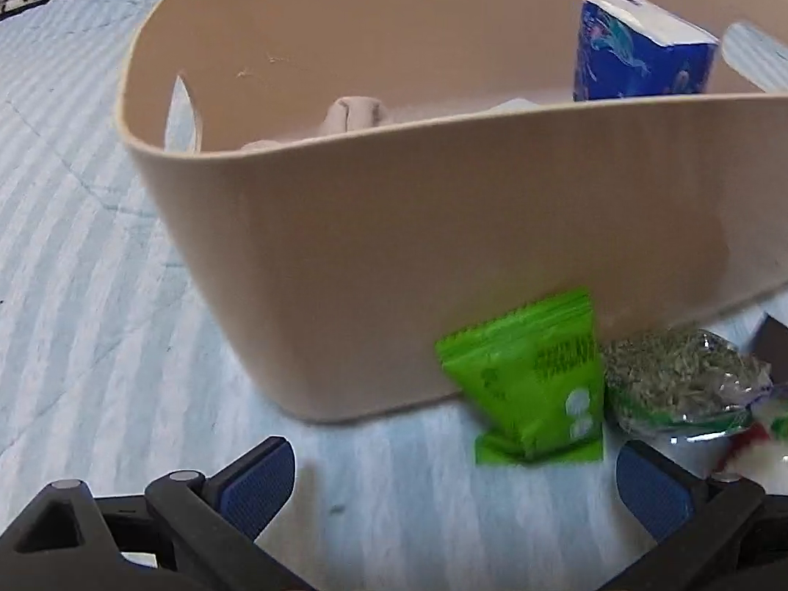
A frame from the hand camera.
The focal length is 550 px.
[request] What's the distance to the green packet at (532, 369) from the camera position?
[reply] 152 mm
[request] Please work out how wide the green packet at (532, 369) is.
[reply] 41 mm
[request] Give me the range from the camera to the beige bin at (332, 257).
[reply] 118 mm
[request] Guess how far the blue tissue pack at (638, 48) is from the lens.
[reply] 209 mm
